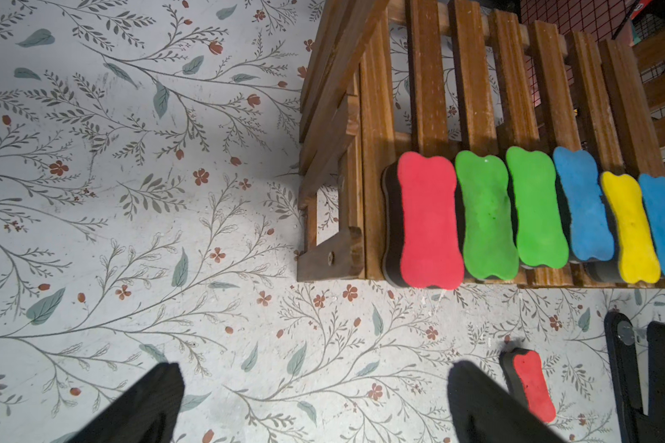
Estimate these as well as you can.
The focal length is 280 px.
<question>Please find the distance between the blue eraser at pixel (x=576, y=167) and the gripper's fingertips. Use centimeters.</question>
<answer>approx. 21.0 centimeters</answer>
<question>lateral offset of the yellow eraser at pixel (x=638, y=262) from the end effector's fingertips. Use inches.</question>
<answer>8.2 inches to the right</answer>
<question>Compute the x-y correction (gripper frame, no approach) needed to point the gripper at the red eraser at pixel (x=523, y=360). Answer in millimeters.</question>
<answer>235 millimeters to the right, 187 millimeters down</answer>
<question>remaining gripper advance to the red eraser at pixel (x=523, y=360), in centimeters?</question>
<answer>approx. 14.9 centimeters</answer>
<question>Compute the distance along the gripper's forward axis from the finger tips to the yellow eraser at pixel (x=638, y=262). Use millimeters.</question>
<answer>approx. 85 millimeters</answer>
